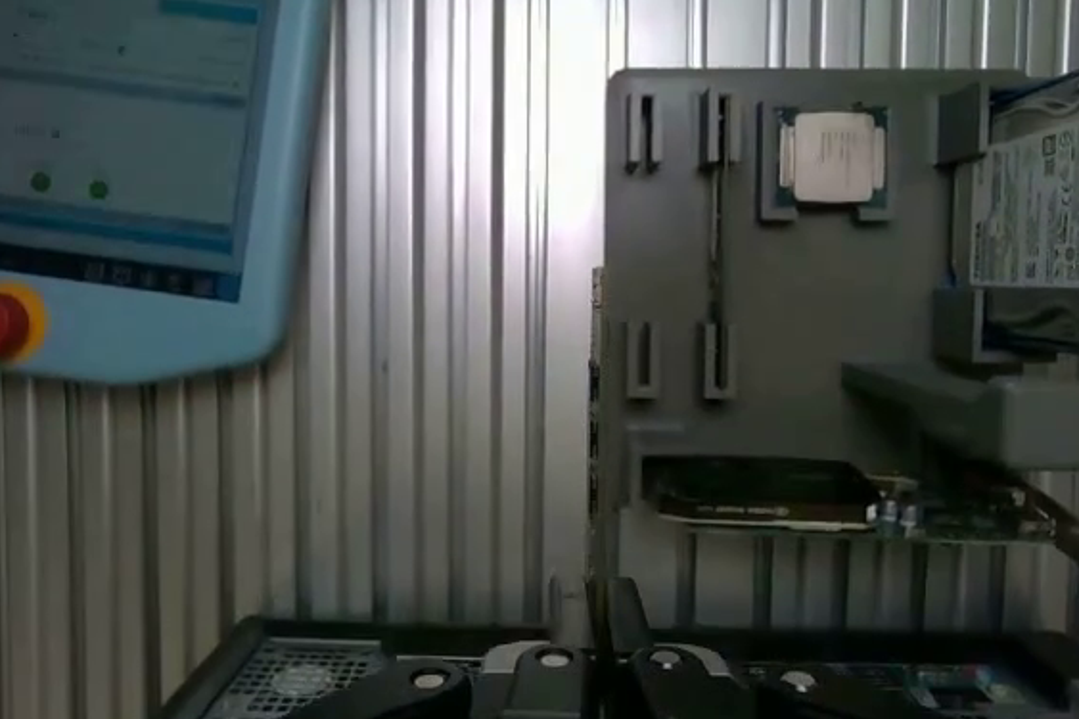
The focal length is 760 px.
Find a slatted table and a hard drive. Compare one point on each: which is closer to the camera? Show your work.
Slatted table: at (457, 326), depth: about 38.3 cm
Hard drive: at (1055, 209), depth: about 28.4 cm
Depths: 28.4 < 38.3
Answer: hard drive
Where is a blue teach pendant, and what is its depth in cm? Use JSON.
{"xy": [96, 117], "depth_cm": 35.1}
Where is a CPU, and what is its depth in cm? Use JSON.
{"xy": [830, 158], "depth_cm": 35.2}
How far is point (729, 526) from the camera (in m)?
0.305
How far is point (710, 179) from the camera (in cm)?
36.7
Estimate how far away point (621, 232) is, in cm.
37.0
